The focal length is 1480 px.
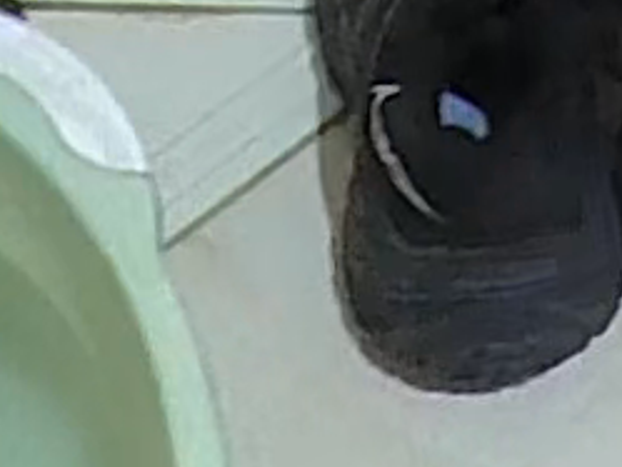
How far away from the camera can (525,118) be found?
1.572 ft

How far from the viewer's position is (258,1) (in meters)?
0.630

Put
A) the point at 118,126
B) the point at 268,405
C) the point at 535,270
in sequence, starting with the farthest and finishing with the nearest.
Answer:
1. the point at 268,405
2. the point at 535,270
3. the point at 118,126

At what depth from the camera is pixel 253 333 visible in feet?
1.802

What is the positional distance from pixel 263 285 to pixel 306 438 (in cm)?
6.4

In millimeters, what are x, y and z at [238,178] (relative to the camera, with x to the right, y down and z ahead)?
(-28, -21, 582)

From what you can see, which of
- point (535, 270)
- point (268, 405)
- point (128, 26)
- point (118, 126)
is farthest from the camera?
point (128, 26)

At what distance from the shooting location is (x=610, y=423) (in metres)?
0.523

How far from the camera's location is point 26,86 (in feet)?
1.383

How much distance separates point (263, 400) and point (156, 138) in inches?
4.75

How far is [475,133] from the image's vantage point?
1.570 ft

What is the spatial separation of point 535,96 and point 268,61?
0.159 metres

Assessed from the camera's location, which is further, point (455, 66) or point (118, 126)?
point (455, 66)

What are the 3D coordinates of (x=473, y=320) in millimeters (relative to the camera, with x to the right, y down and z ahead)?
(53, 29, 485)

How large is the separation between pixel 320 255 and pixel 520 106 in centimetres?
11.5

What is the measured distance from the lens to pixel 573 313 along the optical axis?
0.499 m

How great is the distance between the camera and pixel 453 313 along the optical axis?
483 mm

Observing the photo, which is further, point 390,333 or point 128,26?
point 128,26

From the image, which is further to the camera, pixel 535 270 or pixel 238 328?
pixel 238 328

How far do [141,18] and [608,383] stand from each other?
24.9 centimetres

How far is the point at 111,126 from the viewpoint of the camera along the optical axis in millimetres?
415

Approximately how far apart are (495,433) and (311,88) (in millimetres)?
164

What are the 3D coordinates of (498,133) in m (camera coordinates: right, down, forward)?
(0.061, -0.033, 0.479)
